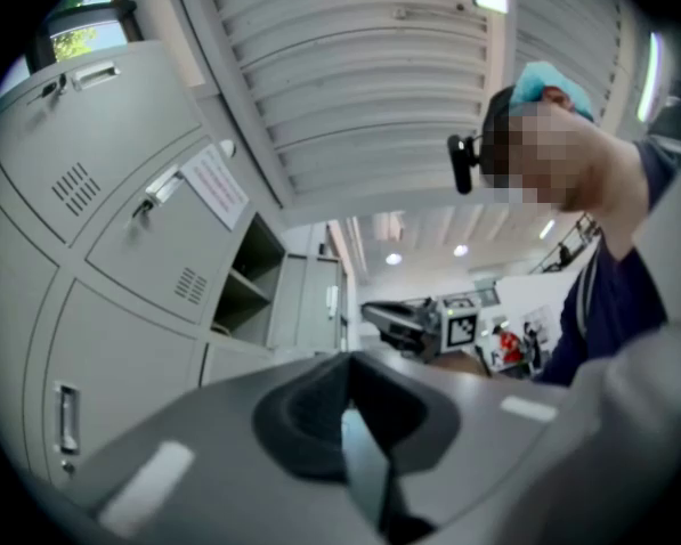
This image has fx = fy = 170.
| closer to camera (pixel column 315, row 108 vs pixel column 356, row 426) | pixel column 315, row 108 |
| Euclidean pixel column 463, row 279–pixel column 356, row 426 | 20 feet |
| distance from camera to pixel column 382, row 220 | 16 feet |
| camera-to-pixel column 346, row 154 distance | 4 feet |
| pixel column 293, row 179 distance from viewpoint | 5 feet |
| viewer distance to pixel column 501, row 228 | 15 feet |
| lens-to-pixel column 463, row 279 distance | 18 feet |
